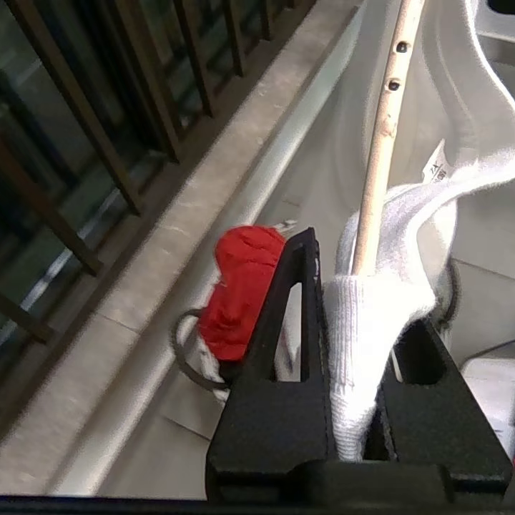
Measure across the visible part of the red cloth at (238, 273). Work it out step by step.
Physical size ≈ 20.9 cm
Opposite edges: (211, 352), (256, 226)
Size in pixels = √((256 − 211)² + (352 − 226)²) = 134 px
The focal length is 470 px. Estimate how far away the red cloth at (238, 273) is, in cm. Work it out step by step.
Depth = focal length × physical size / size in pixels = 470 × 20.9 / 134 = 73.3 cm
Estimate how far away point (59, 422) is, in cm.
71.7
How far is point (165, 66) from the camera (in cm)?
79.9
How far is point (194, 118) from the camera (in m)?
0.91
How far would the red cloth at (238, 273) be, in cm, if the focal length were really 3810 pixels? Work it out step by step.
Depth = focal length × physical size / size in pixels = 3810 × 20.9 / 134 = 594.2 cm
